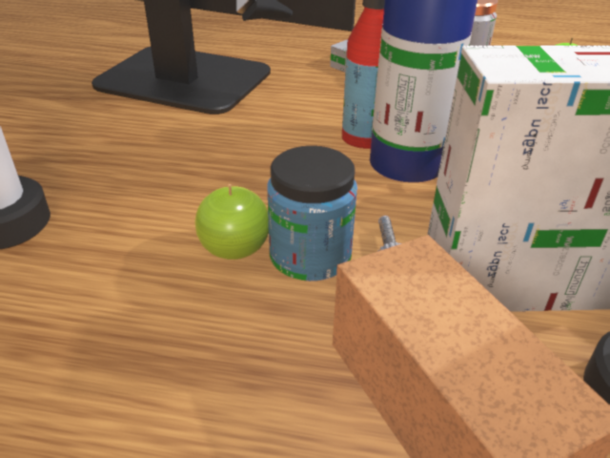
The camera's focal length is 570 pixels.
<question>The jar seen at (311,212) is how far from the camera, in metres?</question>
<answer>0.449 m</answer>
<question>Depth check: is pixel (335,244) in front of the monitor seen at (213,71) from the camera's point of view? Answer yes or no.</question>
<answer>yes</answer>
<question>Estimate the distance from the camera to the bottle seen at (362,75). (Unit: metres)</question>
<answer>0.632 m</answer>
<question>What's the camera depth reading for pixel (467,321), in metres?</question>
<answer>0.354 m</answer>
